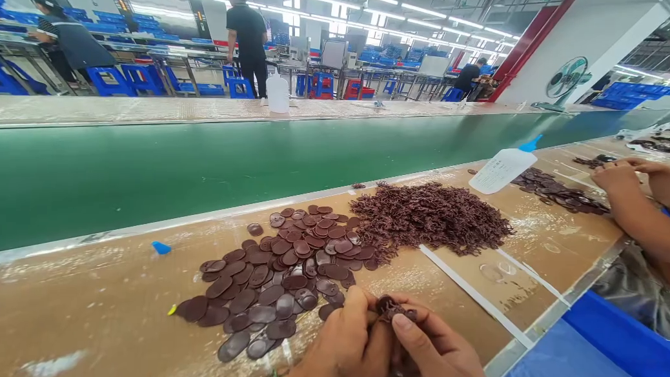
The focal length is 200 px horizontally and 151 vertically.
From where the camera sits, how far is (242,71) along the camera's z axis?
2895 mm

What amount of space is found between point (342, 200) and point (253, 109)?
2.648 ft

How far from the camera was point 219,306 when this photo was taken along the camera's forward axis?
25.5 centimetres

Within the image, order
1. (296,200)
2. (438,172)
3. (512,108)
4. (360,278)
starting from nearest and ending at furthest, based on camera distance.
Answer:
(360,278)
(296,200)
(438,172)
(512,108)

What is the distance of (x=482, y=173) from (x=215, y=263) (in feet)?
2.155

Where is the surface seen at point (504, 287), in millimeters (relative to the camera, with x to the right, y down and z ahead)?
(274, 213, 321)

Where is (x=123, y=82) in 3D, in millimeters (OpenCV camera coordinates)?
(-2712, -1804, 2587)

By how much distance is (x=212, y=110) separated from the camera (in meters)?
0.847

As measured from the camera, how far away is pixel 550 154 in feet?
2.922

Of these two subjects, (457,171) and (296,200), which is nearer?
(296,200)

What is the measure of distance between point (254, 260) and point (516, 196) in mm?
707

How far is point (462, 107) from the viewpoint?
1.678m

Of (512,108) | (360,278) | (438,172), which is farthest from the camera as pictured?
(512,108)

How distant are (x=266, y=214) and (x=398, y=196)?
29.0 centimetres

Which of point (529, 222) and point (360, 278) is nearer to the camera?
point (360, 278)

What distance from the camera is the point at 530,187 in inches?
24.49

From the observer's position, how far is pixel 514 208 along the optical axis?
51.4 cm

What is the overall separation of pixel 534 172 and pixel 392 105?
995 mm

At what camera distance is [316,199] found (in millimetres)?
450

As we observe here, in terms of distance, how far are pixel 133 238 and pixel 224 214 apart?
13.5cm

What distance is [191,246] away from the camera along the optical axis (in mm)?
323

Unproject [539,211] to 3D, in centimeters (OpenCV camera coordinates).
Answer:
(53.4, 7.9, 51.6)
